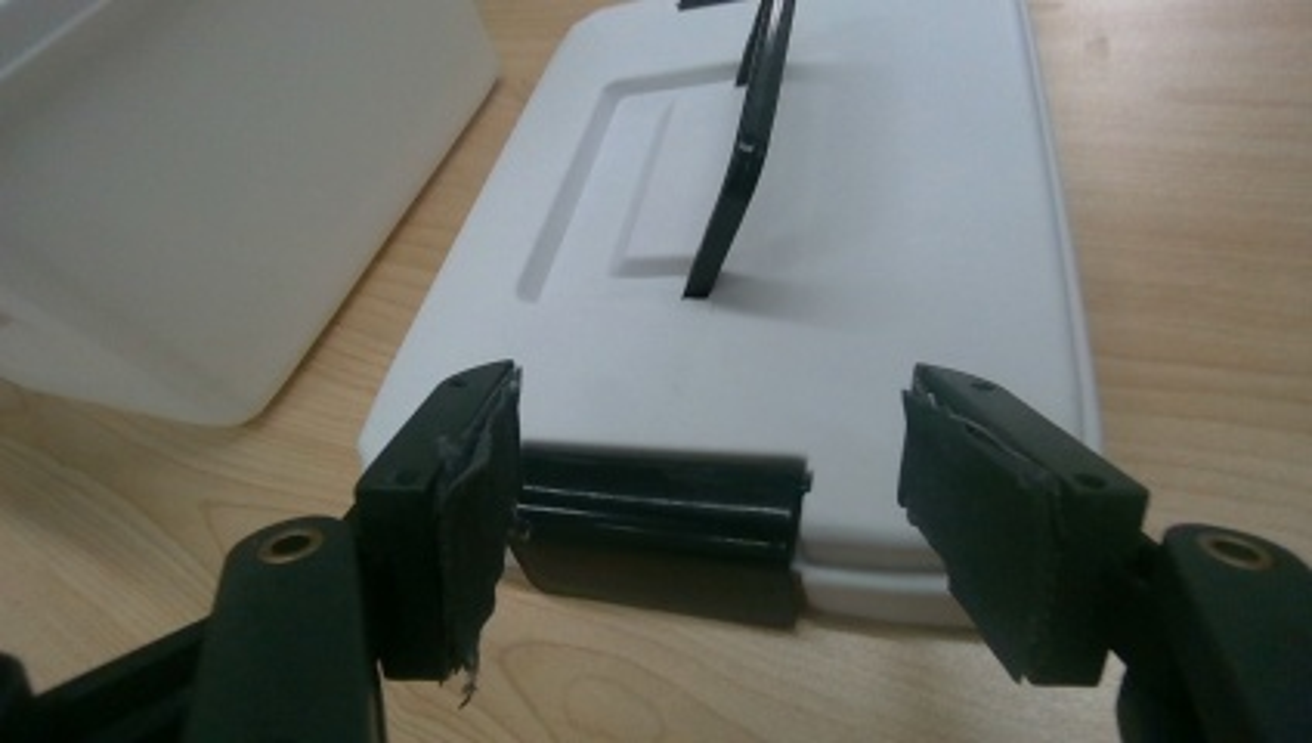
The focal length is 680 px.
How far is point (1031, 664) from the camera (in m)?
0.070
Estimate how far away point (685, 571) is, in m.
0.143
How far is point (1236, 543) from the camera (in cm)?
6.3
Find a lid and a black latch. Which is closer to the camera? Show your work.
Lid: at (867, 233), depth ≈ 17.3 cm
Black latch: at (660, 512), depth ≈ 14.2 cm
Compare the depths: 14.2 < 17.3
Closer to the camera: black latch
